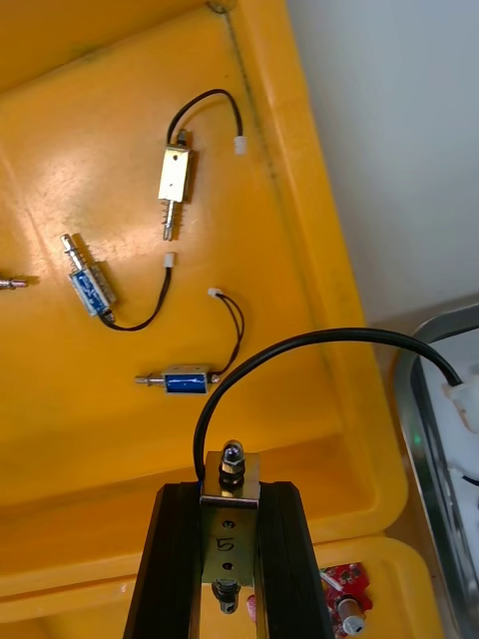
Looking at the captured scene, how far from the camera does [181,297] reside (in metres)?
0.25

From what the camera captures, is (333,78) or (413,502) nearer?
(333,78)

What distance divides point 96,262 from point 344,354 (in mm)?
163

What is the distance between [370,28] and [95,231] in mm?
191

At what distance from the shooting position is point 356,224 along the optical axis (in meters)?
0.23

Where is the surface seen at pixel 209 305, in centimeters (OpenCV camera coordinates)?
(-1.3, -0.3, 25.0)

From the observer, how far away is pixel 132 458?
11.31 inches

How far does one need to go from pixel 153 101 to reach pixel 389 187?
0.472 ft

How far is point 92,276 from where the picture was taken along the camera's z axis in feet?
0.79

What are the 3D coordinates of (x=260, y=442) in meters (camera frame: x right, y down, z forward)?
(0.022, 0.093, 0.273)

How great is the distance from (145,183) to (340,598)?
328 mm

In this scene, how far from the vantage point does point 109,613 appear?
33.0cm

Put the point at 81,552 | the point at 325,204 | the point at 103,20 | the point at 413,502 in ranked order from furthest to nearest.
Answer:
1. the point at 413,502
2. the point at 81,552
3. the point at 103,20
4. the point at 325,204

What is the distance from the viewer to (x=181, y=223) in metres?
0.24

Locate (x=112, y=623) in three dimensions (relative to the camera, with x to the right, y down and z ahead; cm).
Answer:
(-10.1, 27.0, 33.4)

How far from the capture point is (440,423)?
25.4 centimetres

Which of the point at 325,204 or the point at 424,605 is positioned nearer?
the point at 325,204

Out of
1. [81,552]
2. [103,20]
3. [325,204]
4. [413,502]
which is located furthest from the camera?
[413,502]

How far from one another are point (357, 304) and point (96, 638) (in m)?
0.38

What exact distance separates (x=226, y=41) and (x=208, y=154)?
2.32 inches

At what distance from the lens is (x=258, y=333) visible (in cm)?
25.2

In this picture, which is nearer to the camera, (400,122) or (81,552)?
(400,122)

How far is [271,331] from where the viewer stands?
251mm
